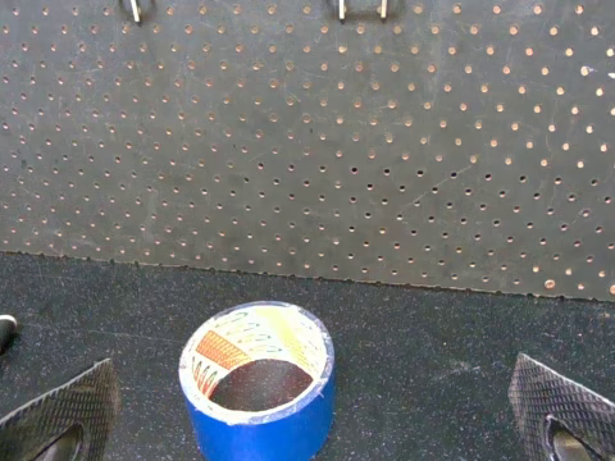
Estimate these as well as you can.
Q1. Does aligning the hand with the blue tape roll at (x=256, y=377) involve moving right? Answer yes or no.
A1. no

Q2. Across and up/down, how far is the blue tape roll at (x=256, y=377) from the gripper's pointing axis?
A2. 4.3 cm left; 15.0 cm down

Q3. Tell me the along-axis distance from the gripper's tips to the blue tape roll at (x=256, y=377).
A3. around 13.4 cm

